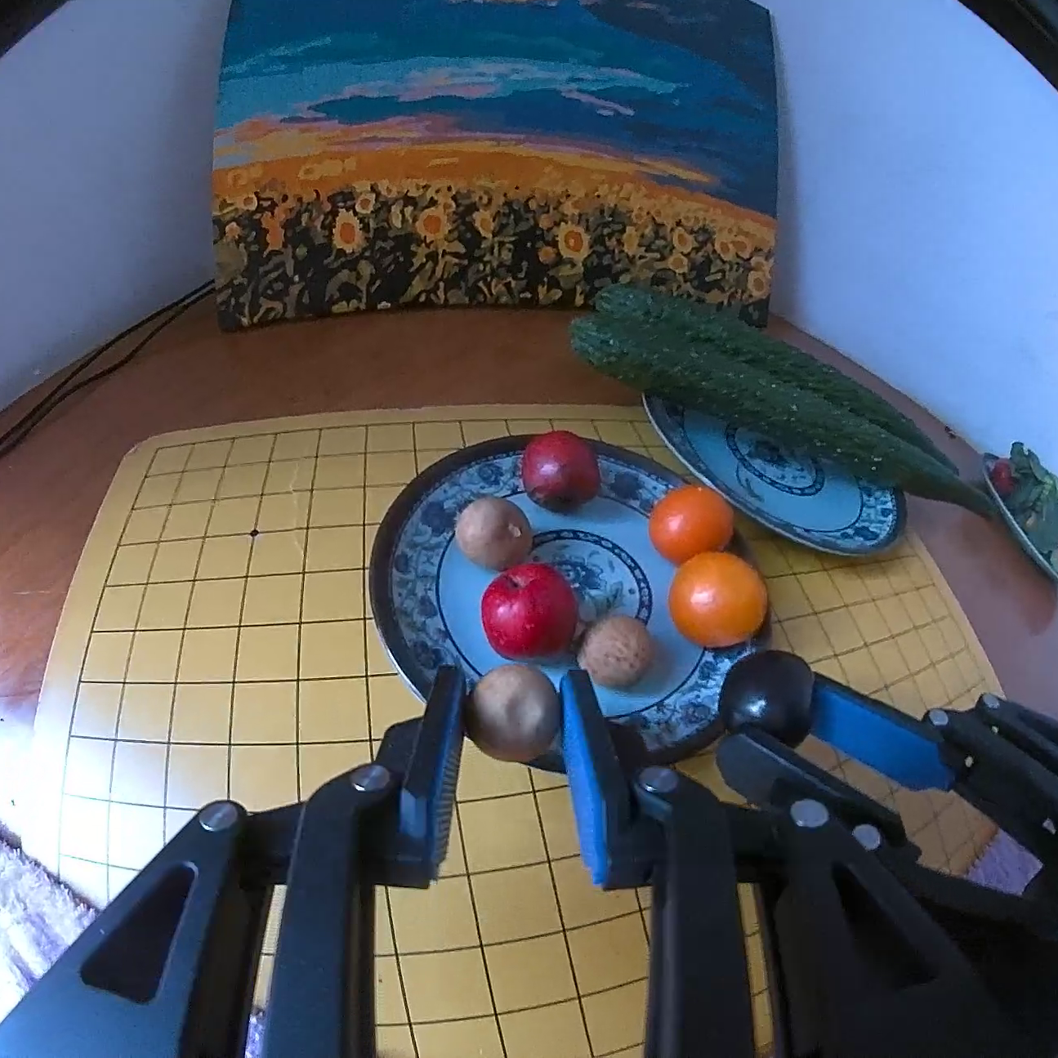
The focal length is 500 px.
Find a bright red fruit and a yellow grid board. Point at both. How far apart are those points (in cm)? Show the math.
Bright red fruit: at (529, 606), depth: about 14.4 cm
Yellow grid board: at (216, 661), depth: about 15.0 cm
Gap across the image: about 11.0 cm
Depth gap = 15.0 - 14.4 = 0.6 cm
Distance = sqrt(gap across the image^2 + depth gap^2) = sqrt(11.0^2 + 0.6^2) = 11.0 cm
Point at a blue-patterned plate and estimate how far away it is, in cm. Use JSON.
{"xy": [802, 499], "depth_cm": 23.4}
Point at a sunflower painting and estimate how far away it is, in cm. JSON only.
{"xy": [407, 149], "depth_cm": 26.6}
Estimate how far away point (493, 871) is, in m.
0.121
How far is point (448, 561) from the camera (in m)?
0.183
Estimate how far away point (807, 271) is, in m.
0.407
